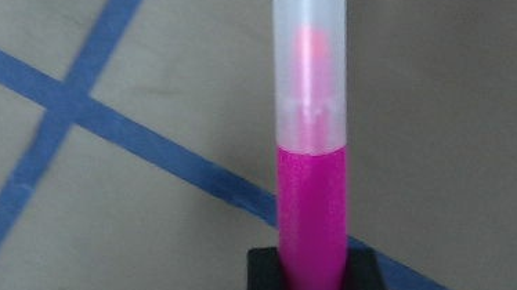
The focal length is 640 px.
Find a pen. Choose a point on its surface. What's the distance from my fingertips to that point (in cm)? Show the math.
Where the fingertips would meet: pixel (310, 288), depth ~ 16.0 cm
Pen: pixel (307, 8), depth ~ 14.0 cm
Forward = object depth - fingertip depth = 14.0 - 16.0 = -2.0 cm
Right of the fingertips ~ -0.2 cm
Down from the fingertips ~ -6.8 cm
Straight-line distance = sqrt(forward**2 + right**2 + down**2) = sqrt((-2.0)**2 + (-0.2)**2 + (-6.8)**2) = 7.1 cm
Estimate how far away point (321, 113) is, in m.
0.142
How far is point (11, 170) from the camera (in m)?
0.217
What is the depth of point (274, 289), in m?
0.137
